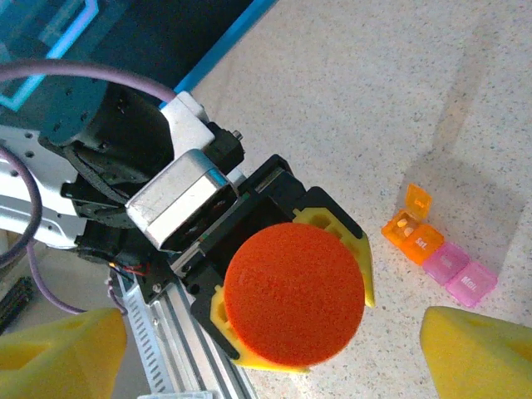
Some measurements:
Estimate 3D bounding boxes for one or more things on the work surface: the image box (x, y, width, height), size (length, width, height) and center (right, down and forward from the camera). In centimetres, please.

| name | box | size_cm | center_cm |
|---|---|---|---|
| orange pill box | [382, 184, 63, 81] | [5.8, 5.8, 5.0] | [16.1, 3.0, 34.5] |

